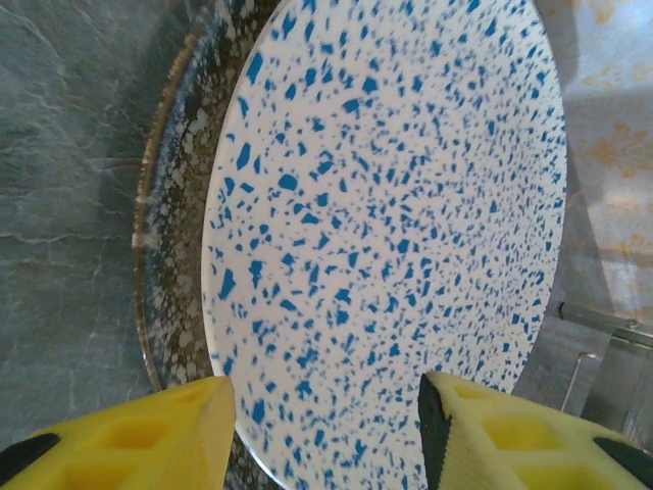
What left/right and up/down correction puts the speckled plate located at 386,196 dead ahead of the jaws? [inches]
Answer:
0.9 in right / 0.8 in up
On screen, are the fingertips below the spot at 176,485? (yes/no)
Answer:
no
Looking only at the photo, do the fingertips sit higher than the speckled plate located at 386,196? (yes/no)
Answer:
no
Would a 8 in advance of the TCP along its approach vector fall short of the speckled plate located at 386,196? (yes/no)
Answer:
no
